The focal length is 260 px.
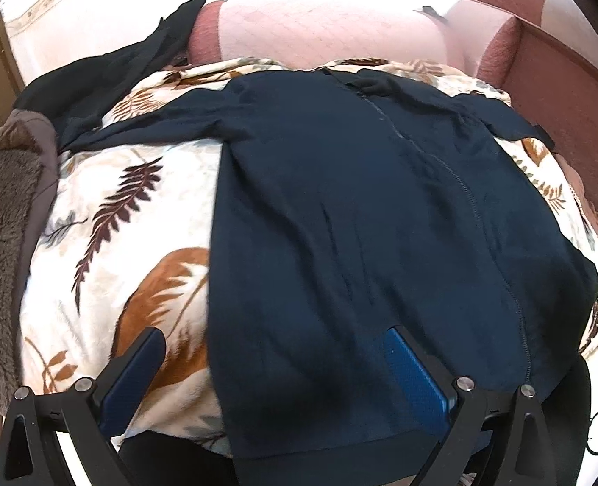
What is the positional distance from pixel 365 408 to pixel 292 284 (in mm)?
99

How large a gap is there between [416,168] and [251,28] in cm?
46.9

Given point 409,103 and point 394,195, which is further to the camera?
point 409,103

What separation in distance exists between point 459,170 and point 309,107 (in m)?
0.200

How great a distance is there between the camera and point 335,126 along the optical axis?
0.284 meters

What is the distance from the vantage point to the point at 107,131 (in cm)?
28.8

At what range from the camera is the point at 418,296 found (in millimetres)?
171

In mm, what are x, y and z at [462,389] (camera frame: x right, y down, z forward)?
(56, 47, 64)

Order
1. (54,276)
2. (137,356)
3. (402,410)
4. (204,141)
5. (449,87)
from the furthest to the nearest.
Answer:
1. (449,87)
2. (204,141)
3. (54,276)
4. (402,410)
5. (137,356)

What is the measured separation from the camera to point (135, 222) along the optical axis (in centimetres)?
21.1

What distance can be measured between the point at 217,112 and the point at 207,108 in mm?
16

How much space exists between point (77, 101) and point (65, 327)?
1.448 feet

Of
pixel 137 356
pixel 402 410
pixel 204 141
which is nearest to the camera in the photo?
pixel 137 356

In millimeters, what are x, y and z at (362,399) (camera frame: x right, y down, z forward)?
(42, 97, 141)

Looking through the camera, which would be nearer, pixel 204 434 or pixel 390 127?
pixel 204 434

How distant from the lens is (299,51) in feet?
1.501

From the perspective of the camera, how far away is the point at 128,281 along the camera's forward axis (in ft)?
0.583

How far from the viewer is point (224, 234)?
8.14 inches

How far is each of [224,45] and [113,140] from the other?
1.090 feet

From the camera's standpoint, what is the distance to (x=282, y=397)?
0.142m

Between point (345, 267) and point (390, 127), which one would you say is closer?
point (345, 267)

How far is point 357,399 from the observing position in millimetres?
141

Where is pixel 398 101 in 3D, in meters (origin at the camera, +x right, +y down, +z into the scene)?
(0.164, -0.225, 0.356)
